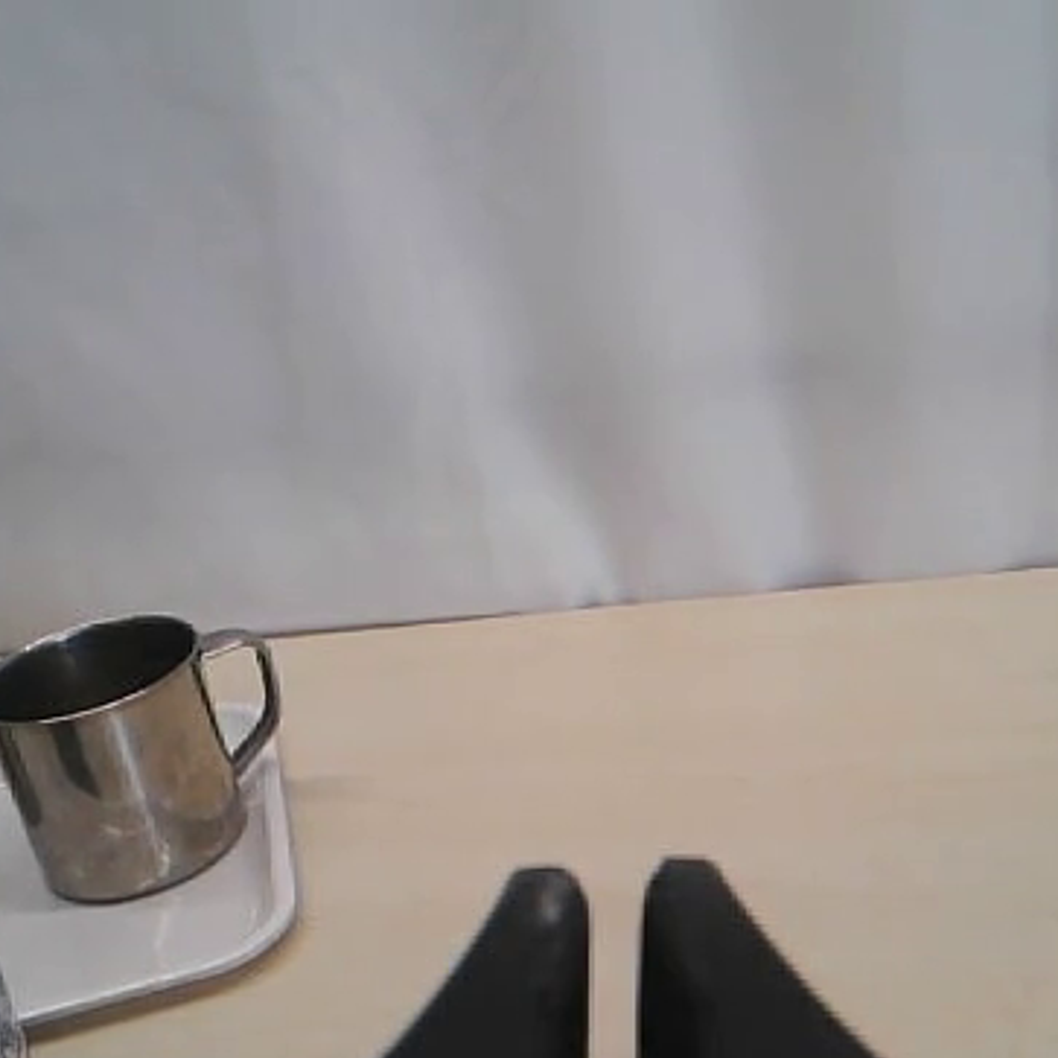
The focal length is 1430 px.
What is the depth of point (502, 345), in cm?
72.0
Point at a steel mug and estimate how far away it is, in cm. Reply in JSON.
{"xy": [94, 715], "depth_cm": 52.3}
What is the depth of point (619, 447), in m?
0.743
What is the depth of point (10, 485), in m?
0.770
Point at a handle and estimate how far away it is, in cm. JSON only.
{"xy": [269, 706], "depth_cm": 62.9}
